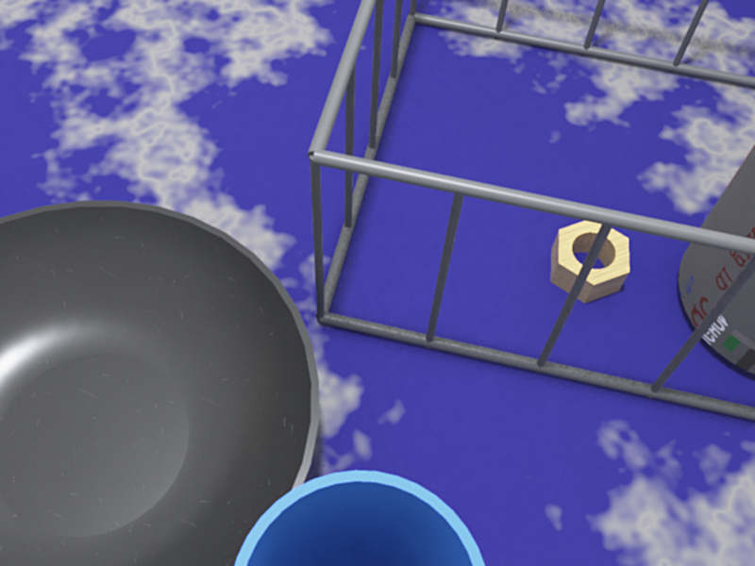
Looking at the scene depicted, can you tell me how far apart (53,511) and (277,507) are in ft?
0.478

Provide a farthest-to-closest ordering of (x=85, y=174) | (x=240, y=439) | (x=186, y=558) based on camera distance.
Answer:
1. (x=85, y=174)
2. (x=240, y=439)
3. (x=186, y=558)

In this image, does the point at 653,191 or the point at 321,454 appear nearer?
the point at 321,454

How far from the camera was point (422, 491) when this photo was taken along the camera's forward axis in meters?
0.230

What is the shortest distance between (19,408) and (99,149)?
142mm

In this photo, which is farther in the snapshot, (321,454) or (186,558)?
(321,454)

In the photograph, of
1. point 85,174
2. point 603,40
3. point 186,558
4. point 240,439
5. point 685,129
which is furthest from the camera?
point 603,40

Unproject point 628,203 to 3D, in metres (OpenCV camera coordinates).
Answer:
(0.125, -0.040, 0.422)

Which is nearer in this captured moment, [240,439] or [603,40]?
[240,439]

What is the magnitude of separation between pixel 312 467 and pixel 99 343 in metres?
0.108

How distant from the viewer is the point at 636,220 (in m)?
0.270

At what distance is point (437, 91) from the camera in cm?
45.5

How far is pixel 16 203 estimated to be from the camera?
0.407 m

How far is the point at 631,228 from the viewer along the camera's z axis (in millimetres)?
271

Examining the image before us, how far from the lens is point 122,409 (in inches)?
13.82

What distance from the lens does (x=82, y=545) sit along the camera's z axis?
322 mm

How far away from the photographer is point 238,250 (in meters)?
0.349

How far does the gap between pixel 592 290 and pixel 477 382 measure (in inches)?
2.68

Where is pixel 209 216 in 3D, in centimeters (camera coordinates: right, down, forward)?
(-8.1, -3.2, 40.7)

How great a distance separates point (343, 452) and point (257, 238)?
0.375 ft

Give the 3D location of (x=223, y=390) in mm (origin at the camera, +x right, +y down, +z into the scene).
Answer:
(-65, 45, 354)

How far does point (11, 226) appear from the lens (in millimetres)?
354

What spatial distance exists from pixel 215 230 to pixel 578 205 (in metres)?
0.156
